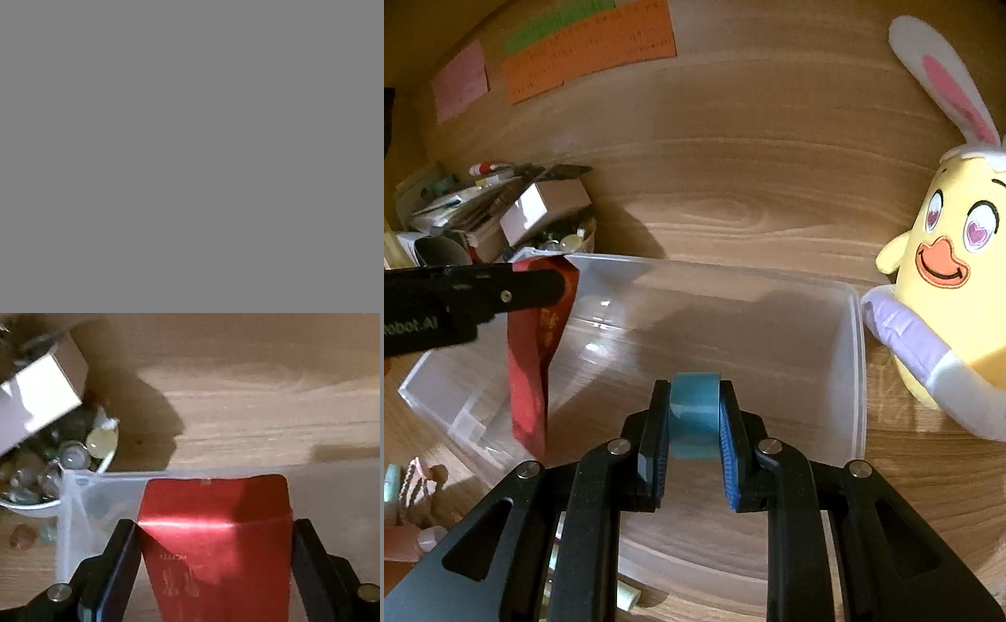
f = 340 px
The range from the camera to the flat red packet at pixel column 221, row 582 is twelve centimetres.
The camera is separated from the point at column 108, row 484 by eighteen centimetres.
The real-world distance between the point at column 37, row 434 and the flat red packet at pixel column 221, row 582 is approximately fifteen centimetres.
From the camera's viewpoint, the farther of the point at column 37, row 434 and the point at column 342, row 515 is the point at column 342, row 515.
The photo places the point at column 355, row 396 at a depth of thirty-one centimetres.
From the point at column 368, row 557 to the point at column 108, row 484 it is twenty-one centimetres.
